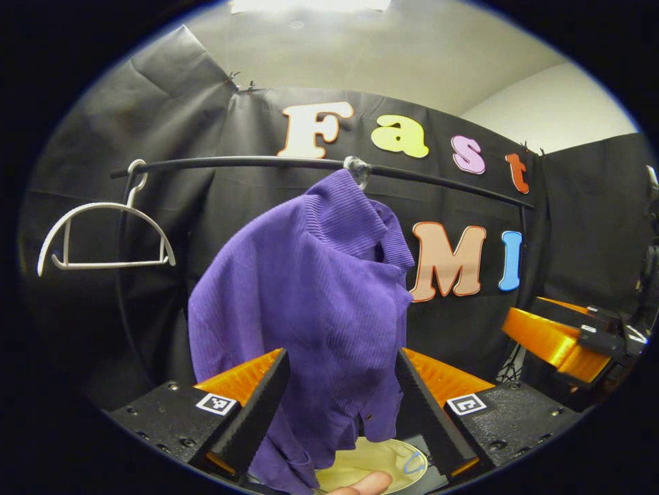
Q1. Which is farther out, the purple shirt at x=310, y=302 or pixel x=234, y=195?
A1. I'd go with pixel x=234, y=195.

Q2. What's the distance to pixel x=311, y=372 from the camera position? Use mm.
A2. 177 millimeters from the camera.

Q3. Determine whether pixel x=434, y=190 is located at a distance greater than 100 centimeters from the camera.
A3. no

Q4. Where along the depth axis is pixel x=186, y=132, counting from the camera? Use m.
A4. I'd say 0.437 meters.

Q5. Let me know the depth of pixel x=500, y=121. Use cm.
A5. 102.8 centimeters or so.

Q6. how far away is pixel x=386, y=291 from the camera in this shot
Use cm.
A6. It's roughly 19.1 centimeters from the lens.

